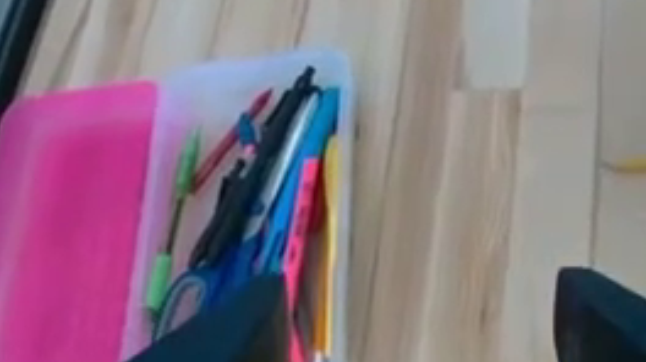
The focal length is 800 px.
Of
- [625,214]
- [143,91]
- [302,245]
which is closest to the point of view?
[625,214]

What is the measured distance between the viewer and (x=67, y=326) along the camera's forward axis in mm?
528

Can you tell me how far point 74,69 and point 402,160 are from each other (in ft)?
0.949

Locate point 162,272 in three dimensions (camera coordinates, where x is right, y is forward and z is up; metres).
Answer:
(-0.097, 0.487, -0.056)

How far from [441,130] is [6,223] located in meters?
0.313

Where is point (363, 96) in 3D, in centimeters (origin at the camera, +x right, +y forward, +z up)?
(2.7, 51.6, 5.5)

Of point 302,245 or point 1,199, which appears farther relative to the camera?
point 1,199

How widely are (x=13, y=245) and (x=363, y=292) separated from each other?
10.30 inches

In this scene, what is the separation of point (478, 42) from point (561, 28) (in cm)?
5.2

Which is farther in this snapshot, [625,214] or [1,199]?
[1,199]

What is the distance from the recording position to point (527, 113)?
0.467 metres

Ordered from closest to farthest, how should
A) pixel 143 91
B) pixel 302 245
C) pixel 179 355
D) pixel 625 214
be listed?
1. pixel 179 355
2. pixel 625 214
3. pixel 302 245
4. pixel 143 91

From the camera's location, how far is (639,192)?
42.3cm

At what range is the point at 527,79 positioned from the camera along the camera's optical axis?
475 millimetres

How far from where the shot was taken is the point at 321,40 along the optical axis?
0.546m

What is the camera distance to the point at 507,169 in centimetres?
45.8

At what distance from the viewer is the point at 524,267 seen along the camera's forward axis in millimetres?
432

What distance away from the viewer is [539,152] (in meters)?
0.454

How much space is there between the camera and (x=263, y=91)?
532 mm

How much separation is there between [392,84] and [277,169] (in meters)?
0.094

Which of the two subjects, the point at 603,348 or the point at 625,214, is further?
the point at 625,214

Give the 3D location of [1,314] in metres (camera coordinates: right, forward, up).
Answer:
(-0.217, 0.545, -0.090)

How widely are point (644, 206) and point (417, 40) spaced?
182 mm
